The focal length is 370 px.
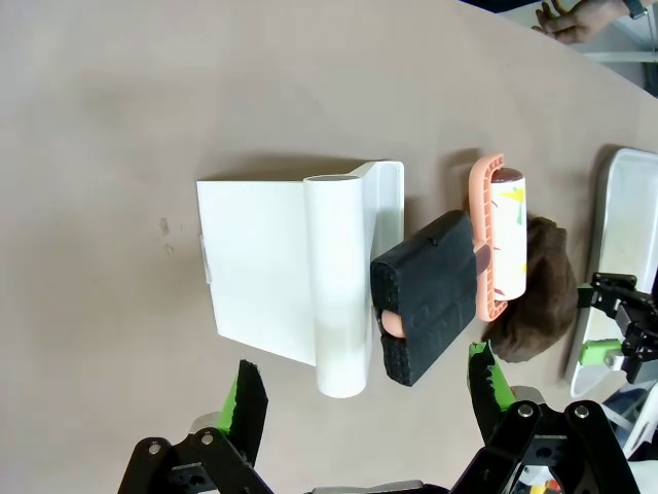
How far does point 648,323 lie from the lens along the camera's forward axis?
23.5 cm

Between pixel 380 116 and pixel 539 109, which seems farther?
pixel 539 109

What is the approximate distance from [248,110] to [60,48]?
0.13 m

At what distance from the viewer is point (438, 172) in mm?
278

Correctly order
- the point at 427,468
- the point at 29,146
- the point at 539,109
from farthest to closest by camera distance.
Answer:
the point at 427,468 > the point at 539,109 > the point at 29,146

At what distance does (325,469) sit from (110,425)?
206 millimetres

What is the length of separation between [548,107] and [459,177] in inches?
5.70

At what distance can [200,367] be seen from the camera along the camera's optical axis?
0.809 feet

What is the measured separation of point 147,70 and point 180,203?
84mm

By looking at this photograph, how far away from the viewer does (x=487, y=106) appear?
0.914ft

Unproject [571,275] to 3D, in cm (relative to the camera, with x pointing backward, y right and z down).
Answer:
(-30.2, 22.1, 0.9)

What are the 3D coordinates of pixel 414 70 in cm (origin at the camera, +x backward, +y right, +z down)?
(-24.4, 5.8, -14.3)

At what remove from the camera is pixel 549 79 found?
30.0cm

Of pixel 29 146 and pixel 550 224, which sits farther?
pixel 550 224

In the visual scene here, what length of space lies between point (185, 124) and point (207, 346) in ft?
0.48

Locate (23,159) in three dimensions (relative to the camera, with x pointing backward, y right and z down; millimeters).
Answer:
(-159, -187, -64)

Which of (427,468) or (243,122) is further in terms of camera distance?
(427,468)

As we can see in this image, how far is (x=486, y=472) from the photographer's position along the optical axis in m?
0.07

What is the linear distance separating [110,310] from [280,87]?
17.9 cm

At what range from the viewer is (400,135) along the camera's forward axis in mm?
255

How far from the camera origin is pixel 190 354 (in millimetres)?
241

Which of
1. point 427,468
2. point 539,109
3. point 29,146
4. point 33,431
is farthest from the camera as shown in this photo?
point 427,468

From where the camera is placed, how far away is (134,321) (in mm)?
218
